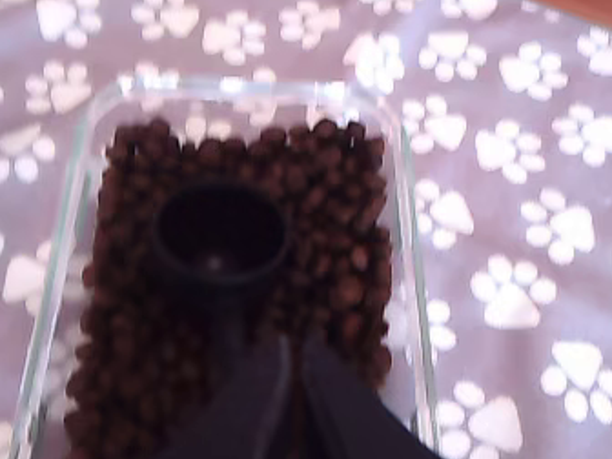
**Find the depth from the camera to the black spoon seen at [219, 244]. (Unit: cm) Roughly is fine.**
roughly 29 centimetres

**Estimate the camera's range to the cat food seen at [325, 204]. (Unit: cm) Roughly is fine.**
roughly 30 centimetres

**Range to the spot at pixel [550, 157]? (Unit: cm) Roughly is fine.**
roughly 37 centimetres

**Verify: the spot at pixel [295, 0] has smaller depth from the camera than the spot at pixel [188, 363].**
nope

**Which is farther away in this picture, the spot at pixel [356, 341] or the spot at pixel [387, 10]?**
the spot at pixel [387, 10]

